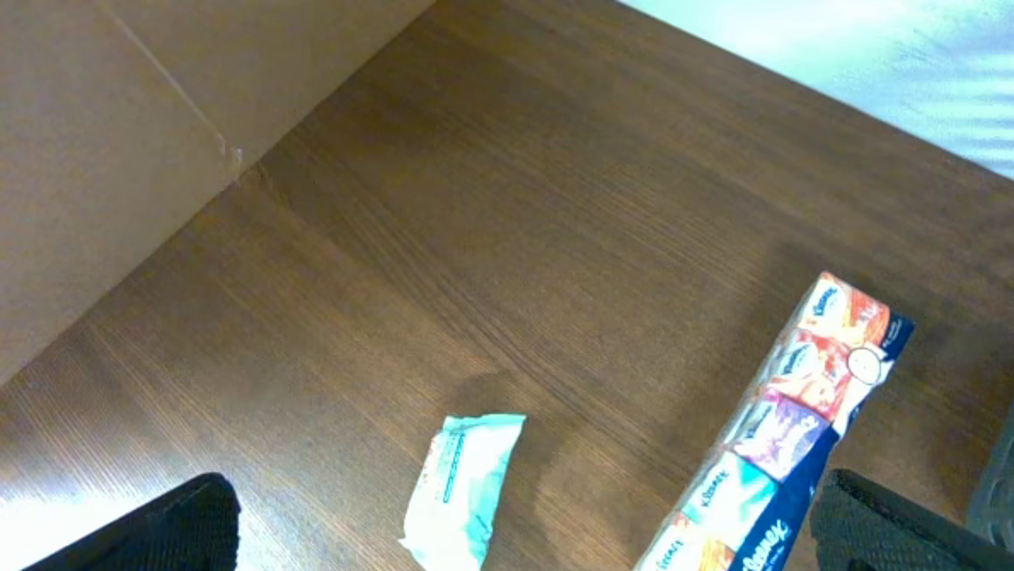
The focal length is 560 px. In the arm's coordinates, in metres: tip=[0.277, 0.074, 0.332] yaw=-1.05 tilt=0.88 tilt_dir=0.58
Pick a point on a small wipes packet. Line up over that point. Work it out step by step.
Small wipes packet: pixel (455, 495)
Where the gripper would land: (573, 546)
Offset right in the picture ~ -0.081 m
Offset up in the picture ~ 0.032 m
Picture right, in the arm's axes = (cos(yaw), sin(yaw)) = (cos(-1.05), sin(-1.05)) = (0.498, -0.867)
Picture up, in the arm's axes = (-sin(yaw), cos(yaw)) = (0.867, 0.498)
Move = offset right * picture right + offset up * picture up = -0.081 * (0.498, -0.867) + 0.032 * (0.867, 0.498) = (-0.013, 0.086) m
New position = tip + move = (0.277, 0.074) + (-0.013, 0.086) = (0.264, 0.160) m
Distance to move = sqrt((-0.013)**2 + 0.086**2) = 0.087 m
Lined up before the move (within 0.02 m)? 0.087 >= 0.02, so no
